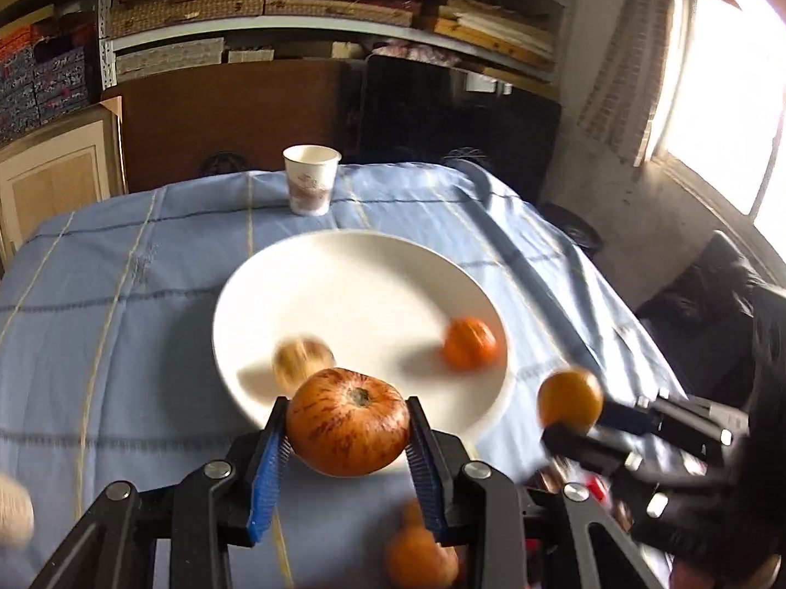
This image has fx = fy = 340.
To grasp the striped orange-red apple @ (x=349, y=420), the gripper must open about 1.6 inches.
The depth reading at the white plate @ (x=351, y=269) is 14.2 inches.
